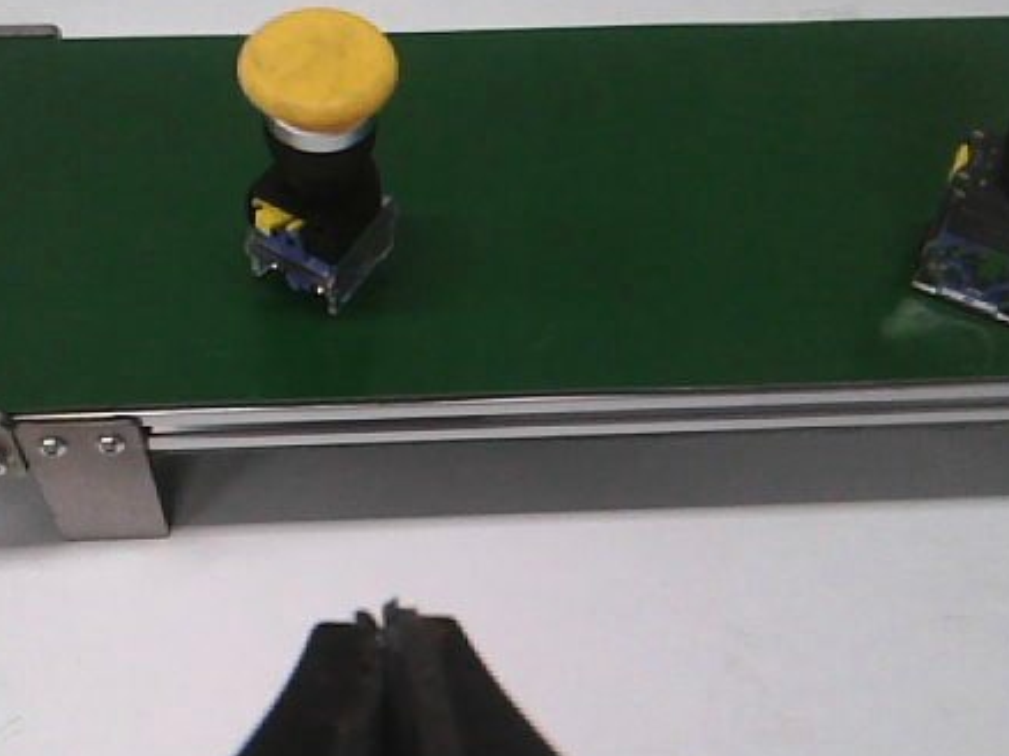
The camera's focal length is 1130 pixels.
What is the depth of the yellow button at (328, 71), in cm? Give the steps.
Real size ≈ 3.7 cm
Edges: (245, 44), (389, 92)
Apparent size = √((389 - 245)² + (92 - 44)²) = 152 px
Distance = focal length × real size / apparent size = 1130 × 3.7 / 152 = 27.5 cm
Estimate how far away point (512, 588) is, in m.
0.357
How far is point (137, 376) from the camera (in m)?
0.311
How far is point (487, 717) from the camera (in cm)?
9.5
